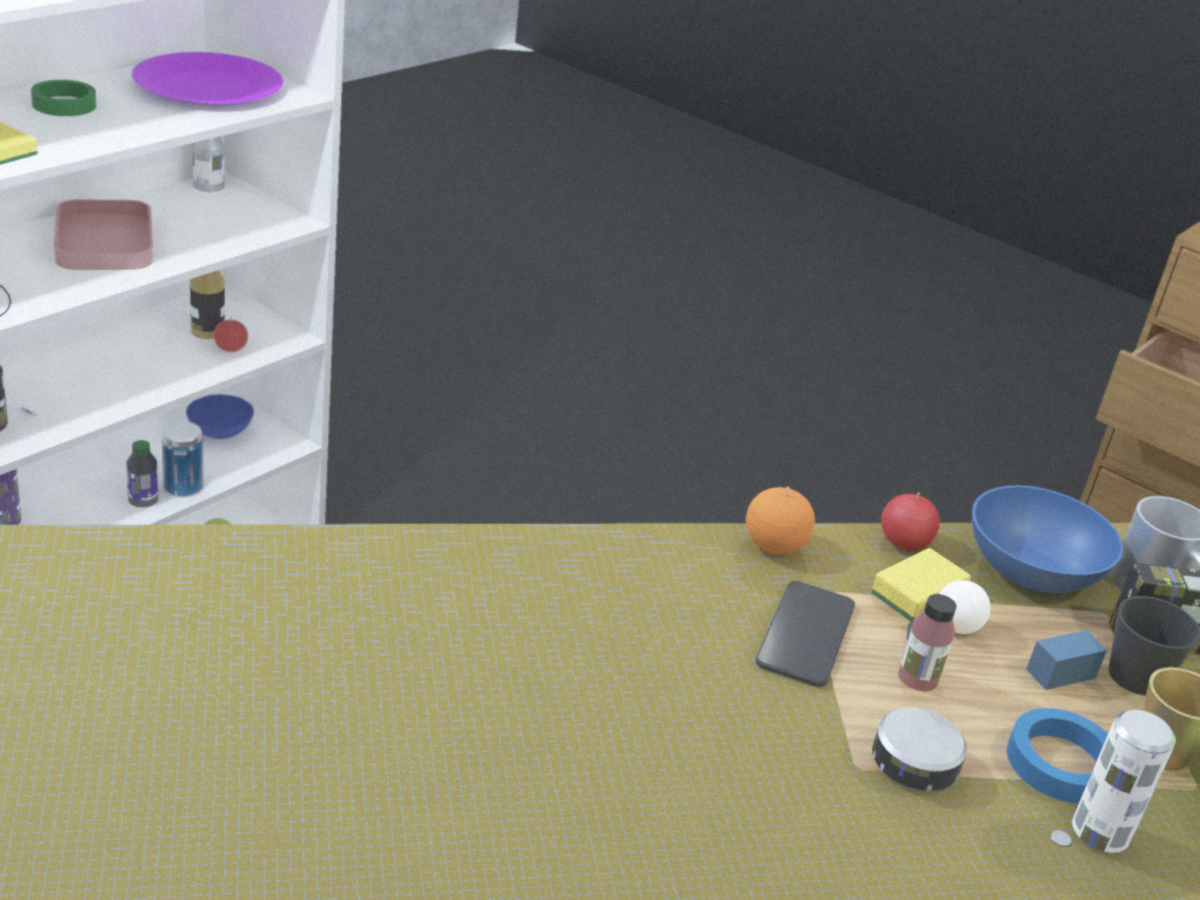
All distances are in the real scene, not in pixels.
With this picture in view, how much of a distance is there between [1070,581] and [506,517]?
1681 millimetres

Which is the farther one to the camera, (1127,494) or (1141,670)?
(1127,494)

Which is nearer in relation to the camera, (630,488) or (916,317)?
(630,488)

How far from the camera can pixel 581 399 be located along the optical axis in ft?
11.884

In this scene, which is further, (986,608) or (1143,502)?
(1143,502)

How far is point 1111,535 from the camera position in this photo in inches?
68.14

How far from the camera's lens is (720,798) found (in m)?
1.371

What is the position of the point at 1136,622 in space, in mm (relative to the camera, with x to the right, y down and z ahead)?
(572, 184, 1604)

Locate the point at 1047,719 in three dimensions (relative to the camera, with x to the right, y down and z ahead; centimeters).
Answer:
(44.3, 26.7, 148.8)

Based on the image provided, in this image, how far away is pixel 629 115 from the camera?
17.448 feet

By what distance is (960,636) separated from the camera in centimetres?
162.0

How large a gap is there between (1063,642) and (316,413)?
5.398 ft

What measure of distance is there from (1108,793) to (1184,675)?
0.213m

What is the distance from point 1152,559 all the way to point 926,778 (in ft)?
1.541

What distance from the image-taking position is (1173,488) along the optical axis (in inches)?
115.48

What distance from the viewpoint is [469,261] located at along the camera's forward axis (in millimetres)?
4174

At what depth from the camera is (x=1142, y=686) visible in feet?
5.142

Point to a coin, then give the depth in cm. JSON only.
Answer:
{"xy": [1060, 838], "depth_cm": 138.2}
